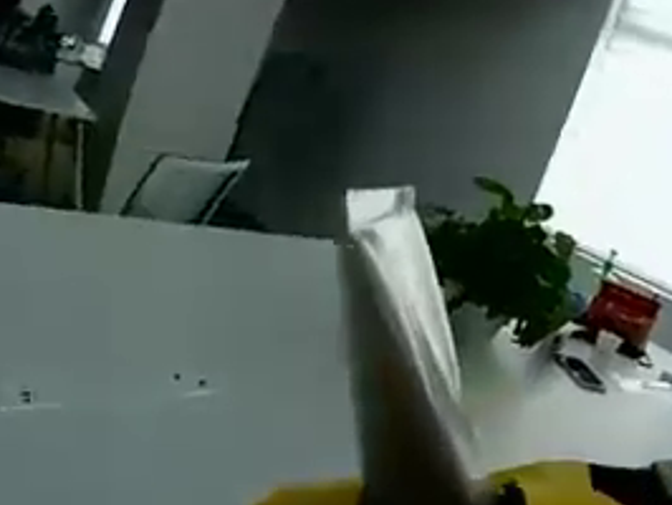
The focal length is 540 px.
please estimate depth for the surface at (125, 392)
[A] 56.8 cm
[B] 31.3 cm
[A]
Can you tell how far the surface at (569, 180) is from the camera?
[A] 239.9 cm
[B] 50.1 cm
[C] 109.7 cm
[A]
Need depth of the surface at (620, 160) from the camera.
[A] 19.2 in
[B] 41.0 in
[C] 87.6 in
[C]
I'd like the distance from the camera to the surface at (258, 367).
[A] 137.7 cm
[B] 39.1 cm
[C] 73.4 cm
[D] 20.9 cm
[C]
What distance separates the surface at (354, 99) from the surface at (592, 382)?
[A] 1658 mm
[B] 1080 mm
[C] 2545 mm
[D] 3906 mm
[C]
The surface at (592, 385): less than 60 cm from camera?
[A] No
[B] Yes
[A]
